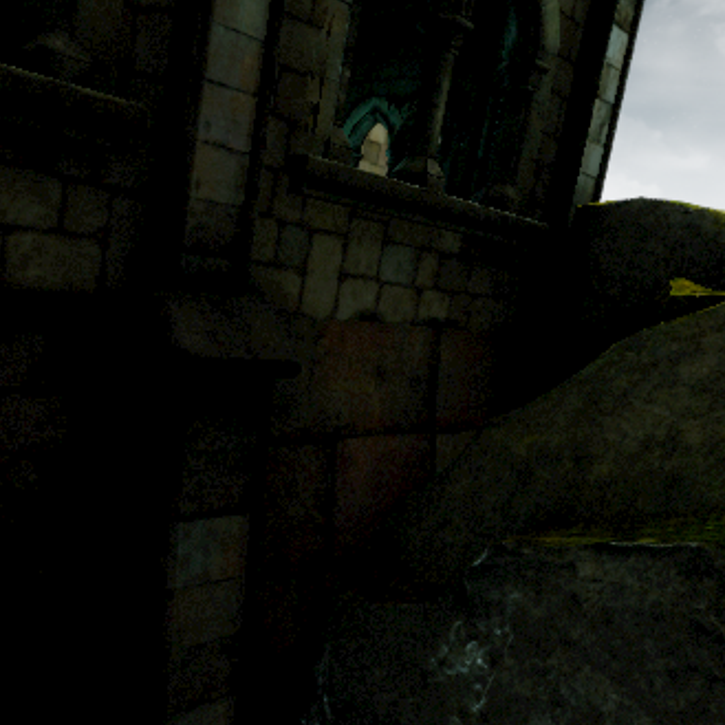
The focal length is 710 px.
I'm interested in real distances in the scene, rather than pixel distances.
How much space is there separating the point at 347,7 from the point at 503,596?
3.58m

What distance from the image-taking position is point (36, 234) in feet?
10.7

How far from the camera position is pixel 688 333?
4541 millimetres

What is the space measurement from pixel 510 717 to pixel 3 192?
3667 mm

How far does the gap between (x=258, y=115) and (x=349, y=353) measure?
5.96 ft

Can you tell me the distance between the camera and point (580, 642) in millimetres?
3661

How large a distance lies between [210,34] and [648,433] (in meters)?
3.30

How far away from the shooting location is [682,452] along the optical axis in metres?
4.20

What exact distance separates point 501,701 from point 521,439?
67.9 inches

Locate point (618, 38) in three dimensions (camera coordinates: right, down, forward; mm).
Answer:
(2104, -2741, 6474)

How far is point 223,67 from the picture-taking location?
12.1 feet

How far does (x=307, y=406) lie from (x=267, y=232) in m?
1.21

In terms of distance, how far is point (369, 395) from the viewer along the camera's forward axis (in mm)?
5247

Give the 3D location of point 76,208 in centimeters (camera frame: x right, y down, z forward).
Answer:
(-145, -77, 339)

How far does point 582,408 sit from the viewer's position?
4.76 metres

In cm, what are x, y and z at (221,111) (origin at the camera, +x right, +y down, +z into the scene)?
(-78, -134, 374)

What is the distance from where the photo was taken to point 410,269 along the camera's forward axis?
5.40 metres

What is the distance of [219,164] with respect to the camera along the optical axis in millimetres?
3799
